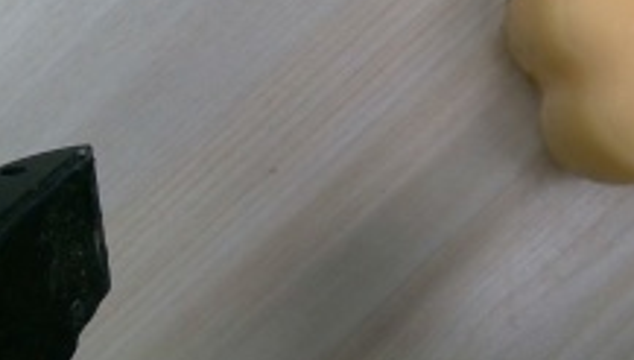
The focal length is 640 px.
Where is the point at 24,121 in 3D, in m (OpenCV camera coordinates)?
(-0.066, -0.013, 0.150)

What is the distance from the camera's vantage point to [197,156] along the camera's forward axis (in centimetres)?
15.0

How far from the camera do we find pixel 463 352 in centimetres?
14.9

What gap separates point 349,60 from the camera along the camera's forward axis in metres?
0.148

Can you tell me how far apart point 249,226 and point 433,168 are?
0.045 m

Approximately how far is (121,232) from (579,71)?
10.6 cm

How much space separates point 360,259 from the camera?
149 mm

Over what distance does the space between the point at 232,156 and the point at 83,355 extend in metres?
0.057

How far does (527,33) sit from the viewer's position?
0.408 feet

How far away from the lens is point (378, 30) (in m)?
0.148

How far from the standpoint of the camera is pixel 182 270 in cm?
15.0

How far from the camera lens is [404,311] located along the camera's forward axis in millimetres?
149

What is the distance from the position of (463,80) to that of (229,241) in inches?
2.61

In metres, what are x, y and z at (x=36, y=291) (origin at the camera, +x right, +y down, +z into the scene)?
(-0.033, 0.013, 0.079)

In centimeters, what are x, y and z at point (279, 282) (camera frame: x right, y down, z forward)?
(-0.8, 2.4, 15.0)

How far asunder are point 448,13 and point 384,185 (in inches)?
1.71

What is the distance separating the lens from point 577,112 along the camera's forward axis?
119 millimetres

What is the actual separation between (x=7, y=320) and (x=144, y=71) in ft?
0.284
